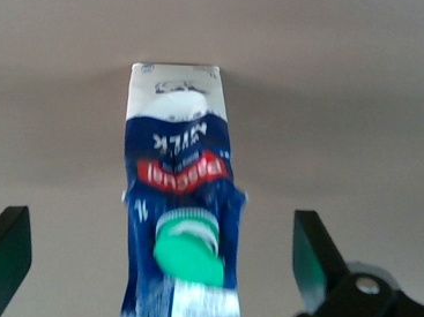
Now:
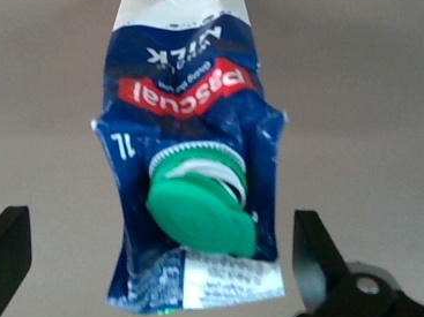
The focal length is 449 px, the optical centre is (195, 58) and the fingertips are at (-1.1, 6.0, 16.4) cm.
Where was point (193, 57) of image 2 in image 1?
[186, 146]
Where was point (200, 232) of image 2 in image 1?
[187, 272]
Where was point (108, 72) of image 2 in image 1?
[127, 155]
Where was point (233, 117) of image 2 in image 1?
[213, 195]
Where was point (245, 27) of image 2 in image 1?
[223, 123]
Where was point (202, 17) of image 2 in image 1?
[193, 113]
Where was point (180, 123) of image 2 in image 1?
[177, 196]
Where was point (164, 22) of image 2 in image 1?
[165, 114]
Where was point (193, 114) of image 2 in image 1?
[186, 191]
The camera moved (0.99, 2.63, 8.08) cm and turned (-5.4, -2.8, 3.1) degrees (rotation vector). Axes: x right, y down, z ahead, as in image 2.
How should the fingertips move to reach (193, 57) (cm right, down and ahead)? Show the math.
Match in image 1: (186, 146)
Lens distortion: small
Without the rotation = (186, 146) rotated by (5.4, 2.8, -3.1) degrees = (211, 103)
Shift in y = 103 − 57 = 46 px
Pixels from centre = 103 − 58 = 45 px
Depth = (focal length × move down − pixels from centre × move ahead) ÷ shift = (449 × 2.63 − 45 × 8.08) ÷ 46 = (1180.87 − 363.6) ÷ 46 = 817.27 ÷ 46 = 17.8 cm
Right of the camera = (x − centre x) × depth ÷ focal length = (193 − 195) × 17.8 ÷ 449 = -0.1 cm
Down from the camera = (y − centre y) × depth ÷ focal length = (57 − 58) × 17.8 ÷ 449 = 0.0 cm
From the fingertips = (right, down, depth) − fingertips = (-0.1, 0.0, 17.8) − (-1.1, 6.0, 16.4) = (1.0, -6.0, 1.4) cm
If I closed now, would that point be between the fingertips? no
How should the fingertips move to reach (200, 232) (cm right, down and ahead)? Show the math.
Match in image 1: (187, 272)
Lens distortion: small
Without the rotation = (187, 272) rotated by (5.4, 2.8, -3.1) degrees = (219, 222)
Shift in x = 219 − 200 = 19 px
Pixels from centre = 219 − 195 = 24 px
Depth = (focal length × move right − pixels from centre × move ahead) ÷ shift = (449 × 0.99 − 24 × 8.08) ÷ 19 = (444.51 − 193.92) ÷ 19 = 250.59 ÷ 19 = 13.2 cm
Right of the camera = (x − centre x) × depth ÷ focal length = (200 − 195) × 13.2 ÷ 449 = 0.1 cm
Down from the camera = (y − centre y) × depth ÷ focal length = (232 − 58) × 13.2 ÷ 449 = 5.1 cm
From the fingertips = (right, down, depth) − fingertips = (0.1, 5.1, 13.2) − (-1.1, 6.0, 16.4) = (1.2, -0.9, -3.2) cm
If I closed now, would that point be between the fingertips? maybe
